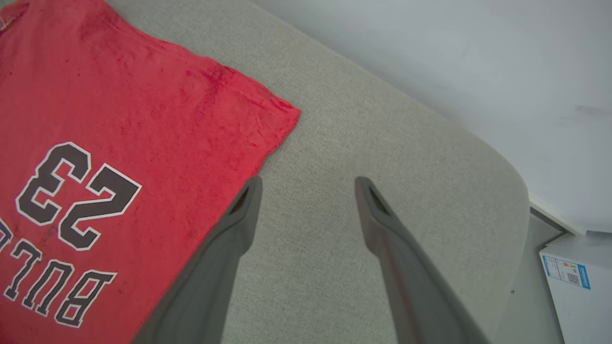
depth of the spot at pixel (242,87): 0.257 meters
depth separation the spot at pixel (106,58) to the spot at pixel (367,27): 0.160 meters
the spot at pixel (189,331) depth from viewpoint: 0.053 meters
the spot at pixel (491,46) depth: 0.323 meters
